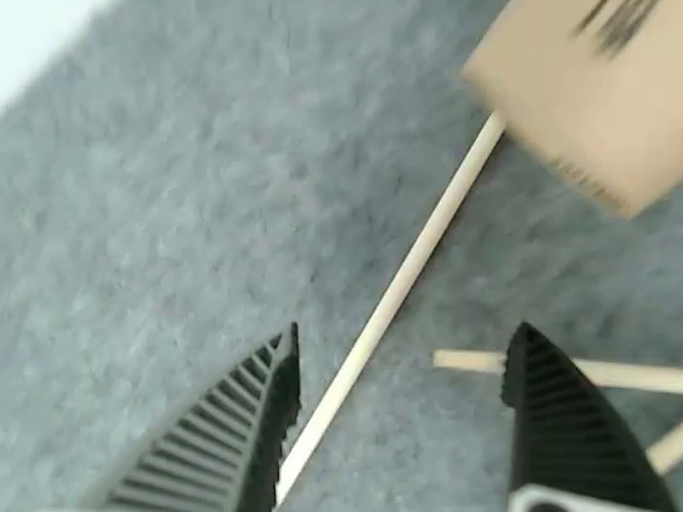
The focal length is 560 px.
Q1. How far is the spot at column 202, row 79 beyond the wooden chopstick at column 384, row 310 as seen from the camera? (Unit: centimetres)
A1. It's 3.3 cm deeper.

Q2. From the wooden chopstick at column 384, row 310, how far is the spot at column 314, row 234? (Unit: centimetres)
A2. Estimated: 3.4 cm.

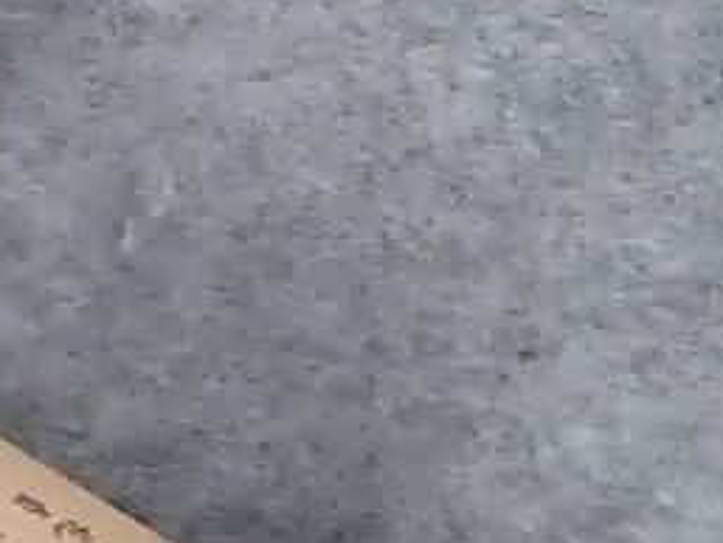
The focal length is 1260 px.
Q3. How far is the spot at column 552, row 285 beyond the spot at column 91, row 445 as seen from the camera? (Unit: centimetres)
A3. It's 3.7 cm deeper.

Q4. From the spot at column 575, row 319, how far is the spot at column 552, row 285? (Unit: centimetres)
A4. Estimated: 0.8 cm.

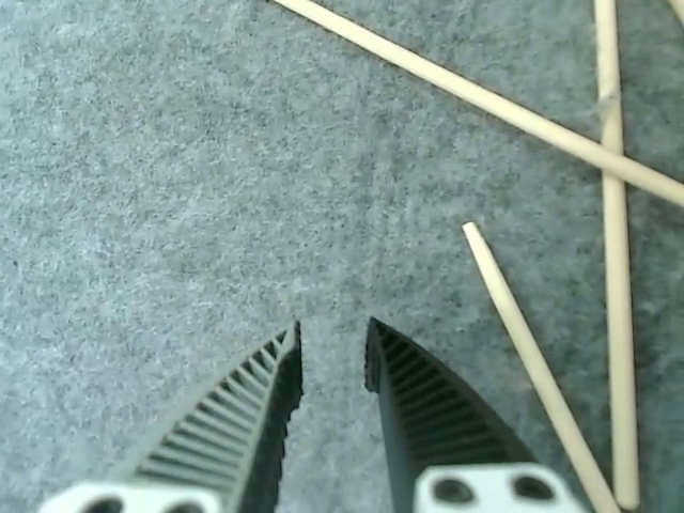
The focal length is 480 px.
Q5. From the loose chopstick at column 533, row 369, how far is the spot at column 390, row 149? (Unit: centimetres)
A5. Estimated: 8.3 cm.

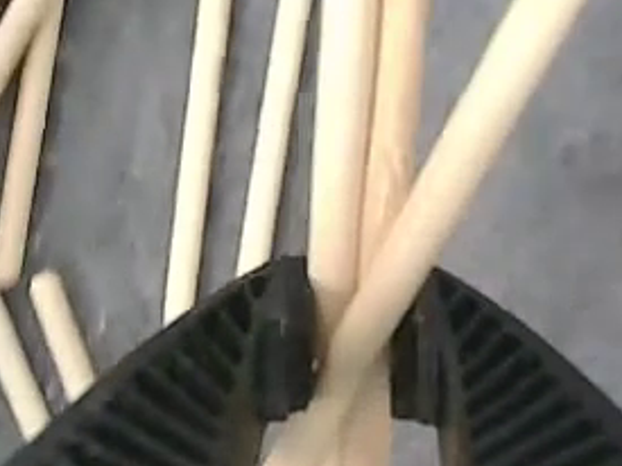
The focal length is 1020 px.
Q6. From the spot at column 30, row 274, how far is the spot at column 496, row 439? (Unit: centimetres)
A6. Estimated: 13.3 cm.

